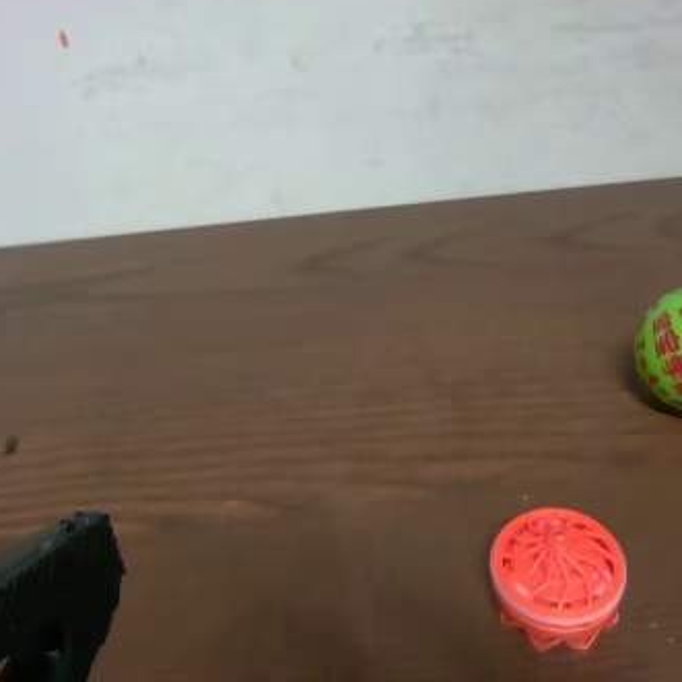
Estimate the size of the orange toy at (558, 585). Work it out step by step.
Actual size ≈ 5.2 cm
Edge pixels: (558, 507), (558, 641)
Size in pixels = 641 − 507 = 134 px
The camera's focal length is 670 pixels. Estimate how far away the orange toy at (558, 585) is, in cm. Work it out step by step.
Depth = focal length × actual size / size in pixels = 670 × 5.2 / 134 = 26.0 cm
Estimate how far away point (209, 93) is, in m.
0.53
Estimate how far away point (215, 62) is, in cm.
52.1
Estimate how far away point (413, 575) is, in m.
0.28
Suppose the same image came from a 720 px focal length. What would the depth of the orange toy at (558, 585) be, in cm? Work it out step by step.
Depth = focal length × actual size / size in pixels = 720 × 5.2 / 134 = 27.9 cm
